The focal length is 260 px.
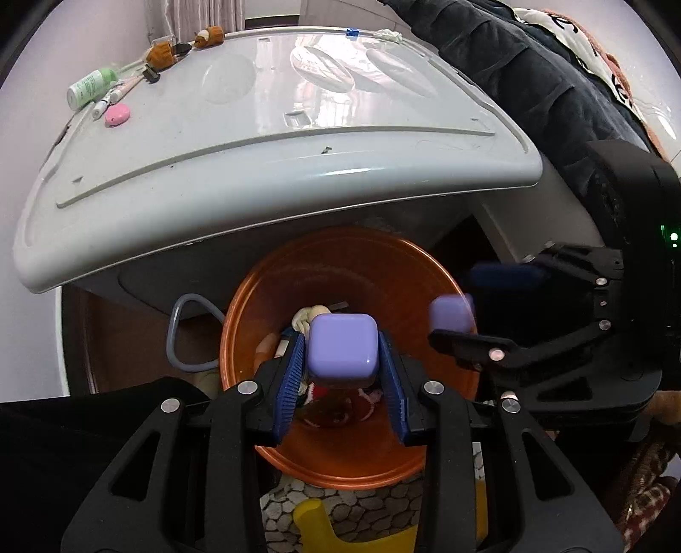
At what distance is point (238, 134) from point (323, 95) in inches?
4.11

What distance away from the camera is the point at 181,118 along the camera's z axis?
18.3cm

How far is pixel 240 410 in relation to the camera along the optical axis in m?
0.064

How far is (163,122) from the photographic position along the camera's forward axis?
0.178 meters

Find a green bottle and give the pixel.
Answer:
(91, 86)

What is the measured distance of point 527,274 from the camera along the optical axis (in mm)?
149

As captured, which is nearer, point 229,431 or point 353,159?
point 229,431

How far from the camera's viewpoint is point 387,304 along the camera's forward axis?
36.5 centimetres

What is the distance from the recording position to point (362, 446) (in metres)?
0.266

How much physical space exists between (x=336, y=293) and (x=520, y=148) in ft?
1.104

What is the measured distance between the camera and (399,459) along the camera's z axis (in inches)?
7.84

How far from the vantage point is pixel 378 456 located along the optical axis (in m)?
0.226

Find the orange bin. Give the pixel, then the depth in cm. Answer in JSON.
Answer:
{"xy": [383, 463], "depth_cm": 20.2}

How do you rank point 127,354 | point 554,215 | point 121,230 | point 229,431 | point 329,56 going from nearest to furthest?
point 229,431 < point 121,230 < point 329,56 < point 554,215 < point 127,354

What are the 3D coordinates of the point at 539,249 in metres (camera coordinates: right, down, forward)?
(0.381, -0.052, 0.399)

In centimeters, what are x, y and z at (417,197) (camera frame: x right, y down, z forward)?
(6.1, -6.4, 19.9)

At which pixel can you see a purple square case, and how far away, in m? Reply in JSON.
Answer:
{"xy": [342, 349], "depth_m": 0.109}

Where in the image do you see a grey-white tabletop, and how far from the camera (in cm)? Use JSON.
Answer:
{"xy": [297, 141], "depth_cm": 18.5}

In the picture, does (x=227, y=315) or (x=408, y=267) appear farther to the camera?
(x=408, y=267)

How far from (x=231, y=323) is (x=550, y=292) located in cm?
24.2

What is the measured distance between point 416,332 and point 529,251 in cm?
31.2
